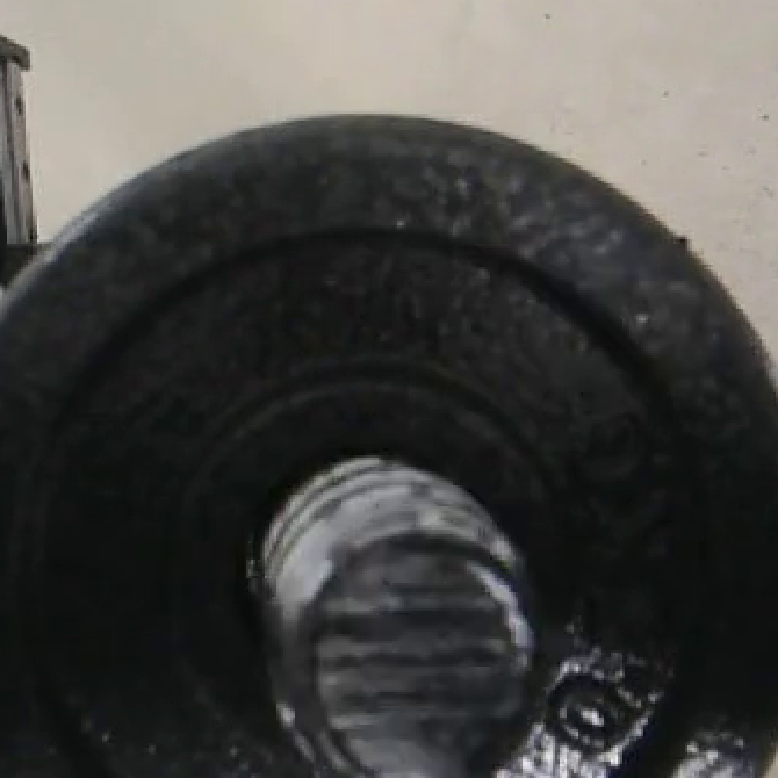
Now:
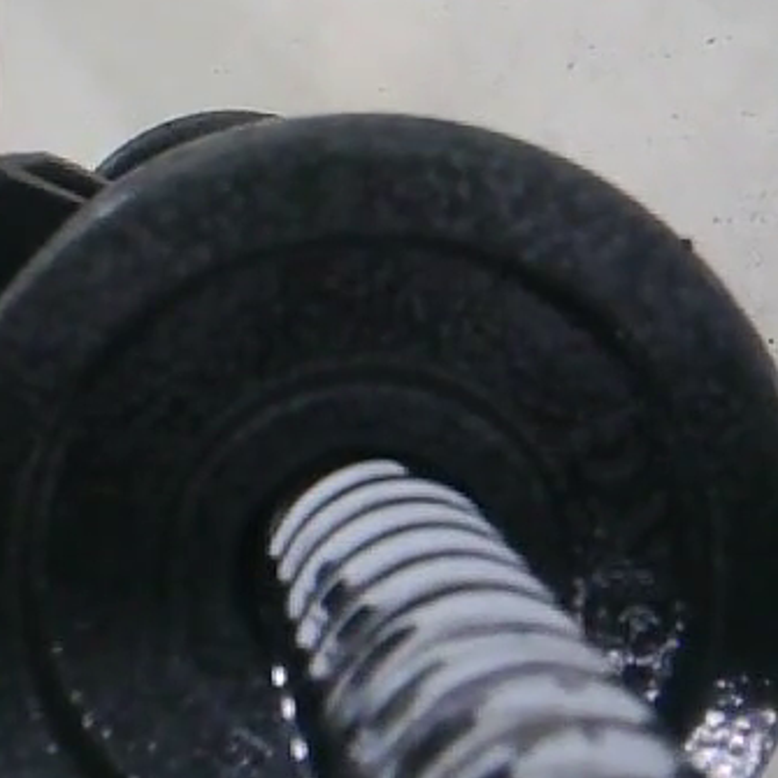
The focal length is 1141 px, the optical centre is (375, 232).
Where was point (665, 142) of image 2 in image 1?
[638, 189]
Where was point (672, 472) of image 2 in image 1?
moved
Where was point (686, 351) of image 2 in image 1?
moved
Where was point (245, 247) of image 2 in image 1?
moved
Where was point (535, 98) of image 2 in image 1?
hidden
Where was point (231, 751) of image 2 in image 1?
on the gripper
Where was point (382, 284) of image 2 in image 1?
moved
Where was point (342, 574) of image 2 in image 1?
moved
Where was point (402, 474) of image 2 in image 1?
moved
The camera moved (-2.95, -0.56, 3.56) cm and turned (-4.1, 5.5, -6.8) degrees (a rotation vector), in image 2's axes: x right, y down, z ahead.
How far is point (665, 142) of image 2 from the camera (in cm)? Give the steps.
In image 1: (638, 189)
Lens distortion: small
With the camera's turn undone = (638, 189) rotated by (4.1, -5.5, 6.8) degrees = (534, 133)
Disparity in x = 534 − 665 = -131 px
Pixels from centre = 534 − 375 = 159 px
Depth = (focal length × move right − pixels from centre × move ahead) ÷ disparity = (1141 × (-2.95) − 159 × 3.56) ÷ (-131) = (-3365.95 − 566.04) ÷ (-131) = -3931.99 ÷ (-131) = 30.0 cm
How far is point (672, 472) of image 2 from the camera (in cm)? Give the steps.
In image 1: it moved, so can't triangulate
Depth by eye ≈ 10.0 cm
